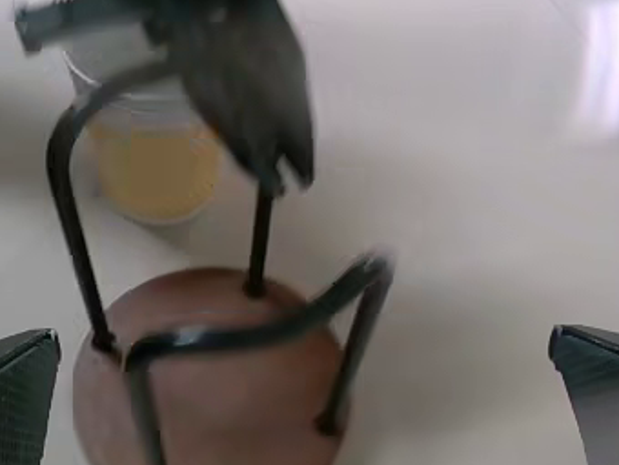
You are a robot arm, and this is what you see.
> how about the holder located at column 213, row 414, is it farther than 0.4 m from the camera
No
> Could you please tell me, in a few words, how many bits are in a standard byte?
Eight bits
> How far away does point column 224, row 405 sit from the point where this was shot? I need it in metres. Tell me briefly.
The camera is 0.270 m from point column 224, row 405.
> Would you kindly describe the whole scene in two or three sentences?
A stand with a round brown base and bent black rods sits on a pale surface, between two dark gripper fingers at the edges of the view. Behind it is a clear container with something yellowish-orange in it. A blurry dark grey object is at the top of the picture, overlapping the stand.
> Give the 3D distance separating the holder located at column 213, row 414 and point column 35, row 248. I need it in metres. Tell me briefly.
I'd say 0.114 m.
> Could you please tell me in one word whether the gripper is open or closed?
Open
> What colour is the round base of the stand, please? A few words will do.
Reddish brown
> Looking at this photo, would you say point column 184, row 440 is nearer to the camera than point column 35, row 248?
Yes
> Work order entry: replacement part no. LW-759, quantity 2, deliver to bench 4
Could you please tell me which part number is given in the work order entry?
The part number given is LW-759.
